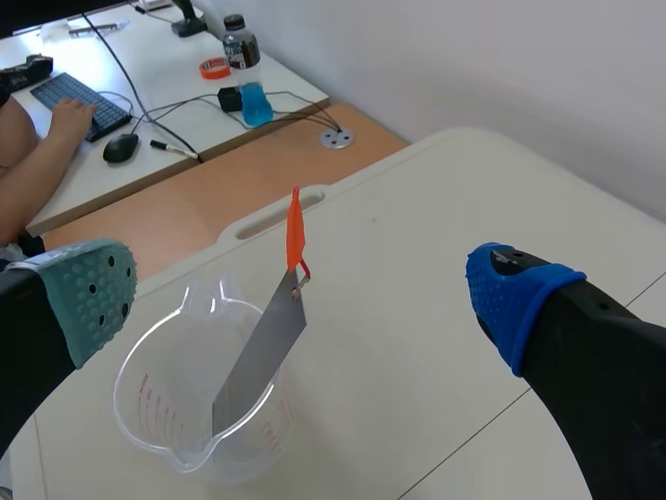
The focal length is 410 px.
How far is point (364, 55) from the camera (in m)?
0.837
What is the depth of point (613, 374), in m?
0.068
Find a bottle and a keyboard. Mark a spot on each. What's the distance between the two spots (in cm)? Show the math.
Bottle: at (241, 47), depth ≈ 80.1 cm
Keyboard: at (109, 117), depth ≈ 98.7 cm
Offset across the image ≈ 37.7 cm
Depth offset = 98.7 - 80.1 = 18.6 cm
Total distance = sqrt(offset across the image^2 + depth offset^2) = sqrt(37.7^2 + 18.6^2) = 42.0 cm
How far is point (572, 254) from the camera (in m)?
0.360
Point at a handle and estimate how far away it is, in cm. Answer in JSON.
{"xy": [251, 226], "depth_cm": 42.7}
